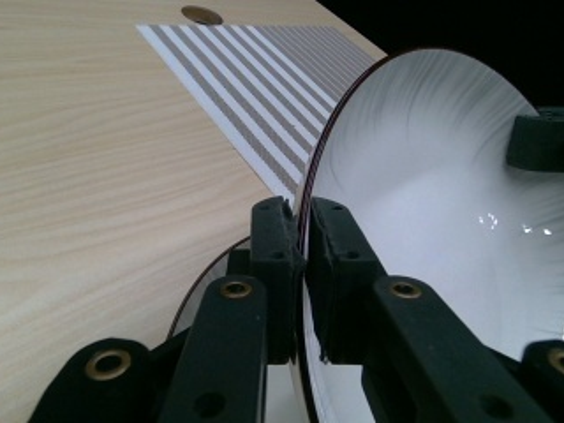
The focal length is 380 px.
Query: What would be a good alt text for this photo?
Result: A dark gripper pinches the rim of a white dish above a light wooden table.
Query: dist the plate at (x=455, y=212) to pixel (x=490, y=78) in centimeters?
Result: 5.9 cm
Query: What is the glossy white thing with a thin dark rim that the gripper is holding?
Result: A plate or shallow bowl
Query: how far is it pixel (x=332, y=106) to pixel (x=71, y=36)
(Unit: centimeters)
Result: 25.1 cm
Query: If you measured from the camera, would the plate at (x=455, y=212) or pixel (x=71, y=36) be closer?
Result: the plate at (x=455, y=212)
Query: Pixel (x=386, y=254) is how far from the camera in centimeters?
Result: 15.1 cm
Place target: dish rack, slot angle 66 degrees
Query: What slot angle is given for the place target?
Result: 66 degrees
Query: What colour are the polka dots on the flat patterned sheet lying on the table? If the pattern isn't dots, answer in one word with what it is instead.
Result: Stripes
